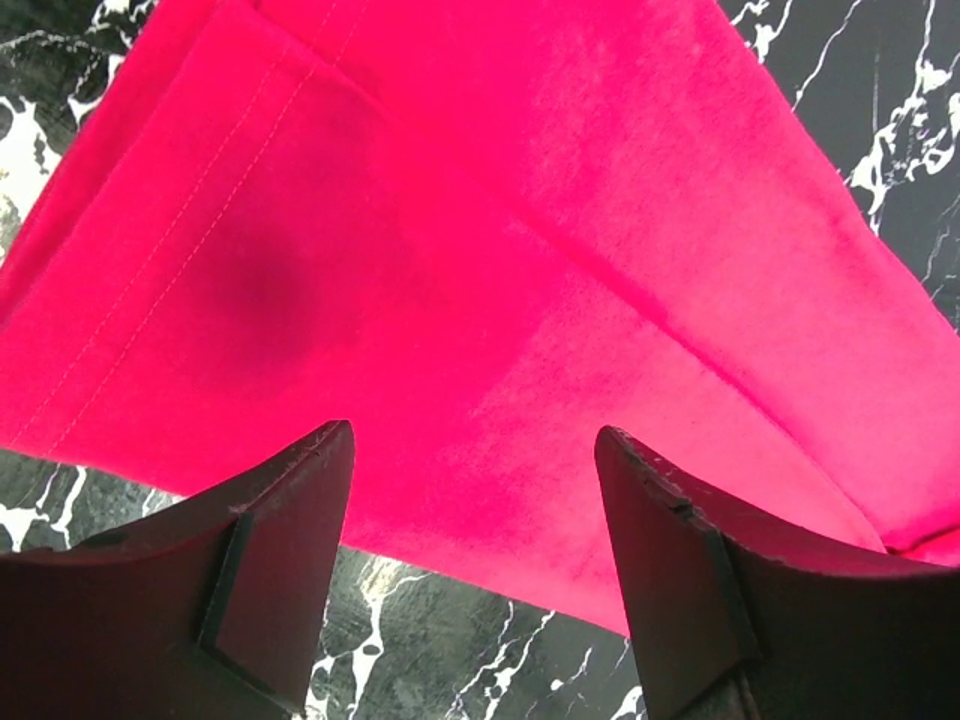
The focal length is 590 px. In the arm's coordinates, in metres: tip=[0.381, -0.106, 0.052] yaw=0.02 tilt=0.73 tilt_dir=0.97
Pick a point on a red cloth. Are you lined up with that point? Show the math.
Red cloth: at (485, 233)
Going straight down, the gripper lands at: (418, 395)
Error right in the image ≈ 0.021 m
Error up in the image ≈ 0.049 m
Image right, in the arm's axes = (cos(yaw), sin(yaw)) = (cos(0.02), sin(0.02)) = (1.000, 0.020)
Image up, in the arm's axes = (-sin(yaw), cos(yaw)) = (-0.020, 1.000)
Move = error right × image right + error up × image up = 0.021 × (1.000, 0.020) + 0.049 × (-0.020, 1.000) = (0.020, 0.049) m
Target = tip + move = (0.381, -0.106) + (0.020, 0.049) = (0.401, -0.057) m
Distance to move = √(0.020² + 0.049²) = 0.053 m
Lined up (within 0.02 m)? 0.053 ≥ 0.02, so no
